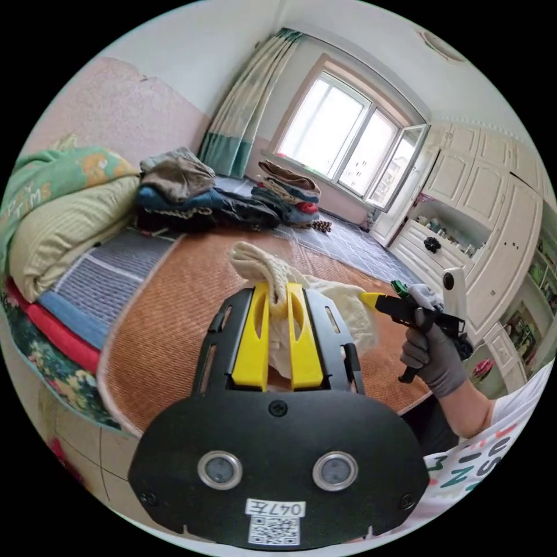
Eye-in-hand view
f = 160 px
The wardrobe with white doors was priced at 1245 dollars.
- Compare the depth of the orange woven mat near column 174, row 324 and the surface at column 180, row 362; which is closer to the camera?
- the surface at column 180, row 362
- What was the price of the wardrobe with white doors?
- The wardrobe was priced at 1245 dollars.
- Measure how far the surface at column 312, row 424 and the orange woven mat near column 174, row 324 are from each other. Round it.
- 32 cm
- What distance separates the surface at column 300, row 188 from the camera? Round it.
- 96 cm
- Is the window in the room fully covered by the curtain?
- No, the curtain is drawn to one side and the window is uncovered.
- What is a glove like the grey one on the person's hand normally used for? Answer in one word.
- Protection
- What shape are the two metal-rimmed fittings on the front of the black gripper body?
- They are round.
